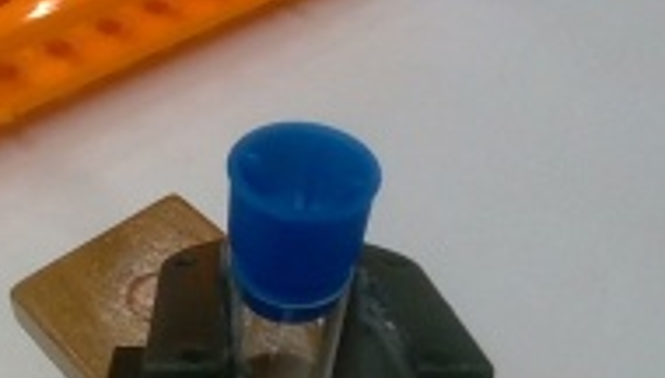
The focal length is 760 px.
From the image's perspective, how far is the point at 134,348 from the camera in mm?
89

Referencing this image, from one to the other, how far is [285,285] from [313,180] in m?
0.011

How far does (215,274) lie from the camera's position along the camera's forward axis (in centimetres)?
8.8

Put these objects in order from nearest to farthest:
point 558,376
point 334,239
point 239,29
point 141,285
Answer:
point 334,239 < point 141,285 < point 558,376 < point 239,29

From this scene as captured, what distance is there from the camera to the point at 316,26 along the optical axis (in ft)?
1.096

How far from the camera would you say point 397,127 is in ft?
0.950

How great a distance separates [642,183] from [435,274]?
0.087 metres

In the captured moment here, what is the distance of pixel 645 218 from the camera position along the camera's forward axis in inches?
10.53

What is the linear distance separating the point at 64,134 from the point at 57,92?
0.016 meters

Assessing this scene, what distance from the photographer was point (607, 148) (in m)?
0.292

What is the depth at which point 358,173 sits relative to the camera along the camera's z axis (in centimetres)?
7.0

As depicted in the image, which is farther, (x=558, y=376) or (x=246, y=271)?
(x=558, y=376)

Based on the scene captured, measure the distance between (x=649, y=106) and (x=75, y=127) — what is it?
0.215 meters

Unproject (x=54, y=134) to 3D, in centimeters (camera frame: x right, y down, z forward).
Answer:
(-10.2, -2.0, 26.9)

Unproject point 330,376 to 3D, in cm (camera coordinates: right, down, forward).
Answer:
(0.0, 2.1, 8.5)

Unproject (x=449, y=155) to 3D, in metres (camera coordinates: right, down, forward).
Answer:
(0.040, -0.011, 0.281)

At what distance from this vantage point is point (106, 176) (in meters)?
0.257

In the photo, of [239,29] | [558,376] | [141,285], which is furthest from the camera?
[239,29]

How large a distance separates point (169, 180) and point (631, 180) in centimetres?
15.8

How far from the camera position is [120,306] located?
11.5cm

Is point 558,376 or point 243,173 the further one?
point 558,376

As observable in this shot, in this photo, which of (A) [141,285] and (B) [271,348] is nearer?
(B) [271,348]

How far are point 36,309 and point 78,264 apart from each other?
0.42 inches
